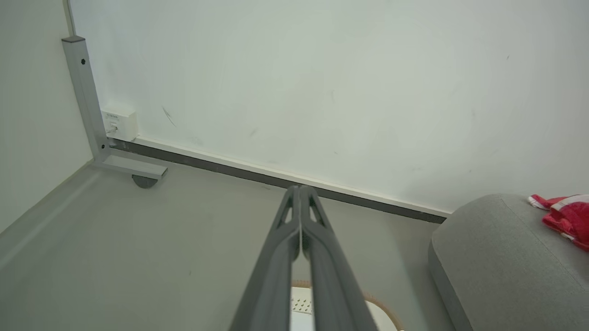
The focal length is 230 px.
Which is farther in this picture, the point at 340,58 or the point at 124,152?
the point at 124,152

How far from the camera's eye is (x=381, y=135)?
706 mm

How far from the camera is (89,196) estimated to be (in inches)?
23.39

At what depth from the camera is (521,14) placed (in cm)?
49.7

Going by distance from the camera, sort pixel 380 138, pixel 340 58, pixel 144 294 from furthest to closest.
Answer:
pixel 380 138
pixel 340 58
pixel 144 294

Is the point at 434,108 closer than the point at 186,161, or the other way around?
the point at 434,108

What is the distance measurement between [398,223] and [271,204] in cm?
49.9

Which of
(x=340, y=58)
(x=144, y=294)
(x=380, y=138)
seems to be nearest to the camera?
(x=144, y=294)

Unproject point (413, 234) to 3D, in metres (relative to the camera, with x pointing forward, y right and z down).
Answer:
(0.840, 0.451, 0.222)

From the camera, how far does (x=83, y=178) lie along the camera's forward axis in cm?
63.1

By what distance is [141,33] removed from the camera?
1.829ft

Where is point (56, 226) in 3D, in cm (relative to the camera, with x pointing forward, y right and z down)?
(50.9, -57.6, 12.3)

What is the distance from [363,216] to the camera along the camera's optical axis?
2.767 feet

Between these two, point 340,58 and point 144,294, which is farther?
point 340,58

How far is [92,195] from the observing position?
1.973 ft

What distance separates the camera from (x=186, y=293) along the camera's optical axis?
0.481 m

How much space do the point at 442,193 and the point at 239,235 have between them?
0.751 m

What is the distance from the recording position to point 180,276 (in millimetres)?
506

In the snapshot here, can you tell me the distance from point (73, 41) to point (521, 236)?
1.022 m

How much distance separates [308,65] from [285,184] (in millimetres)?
408

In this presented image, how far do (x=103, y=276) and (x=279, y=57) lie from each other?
2.161 ft

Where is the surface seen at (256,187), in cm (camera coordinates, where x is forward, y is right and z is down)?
(80.6, -14.0, 4.1)

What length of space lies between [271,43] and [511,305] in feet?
2.568
